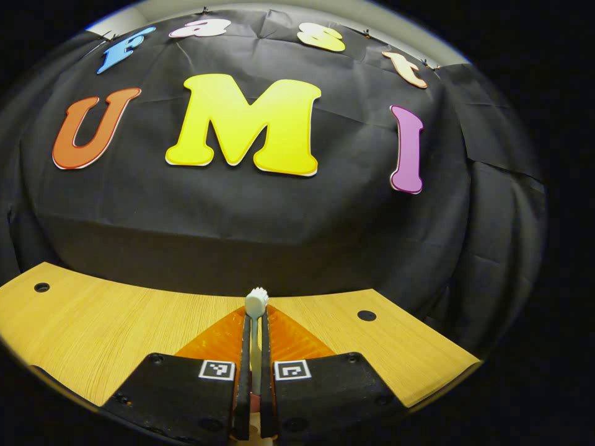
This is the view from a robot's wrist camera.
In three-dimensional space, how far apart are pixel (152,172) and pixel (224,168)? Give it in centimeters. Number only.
15.6
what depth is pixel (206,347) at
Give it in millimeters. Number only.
73
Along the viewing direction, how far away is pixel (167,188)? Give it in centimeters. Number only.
32.7
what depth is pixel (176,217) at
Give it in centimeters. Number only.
34.0
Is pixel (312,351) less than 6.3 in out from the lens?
yes
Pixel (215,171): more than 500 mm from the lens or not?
no
